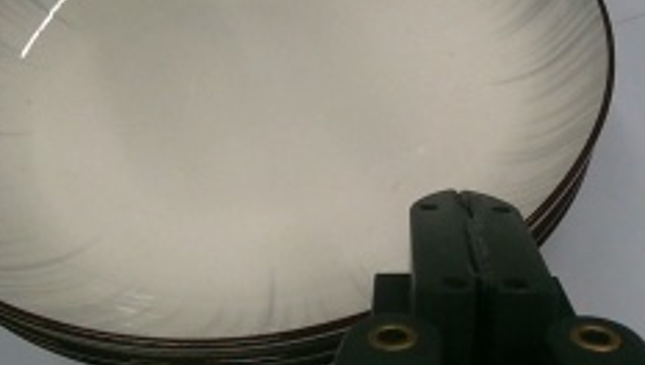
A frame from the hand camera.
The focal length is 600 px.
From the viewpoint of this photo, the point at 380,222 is 16.6 cm away.
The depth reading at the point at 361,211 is 17.0 cm.
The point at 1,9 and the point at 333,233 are 12.5 cm apart.
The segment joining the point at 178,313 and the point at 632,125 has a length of 15.2 cm.
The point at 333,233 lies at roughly 16.6 cm from the camera.
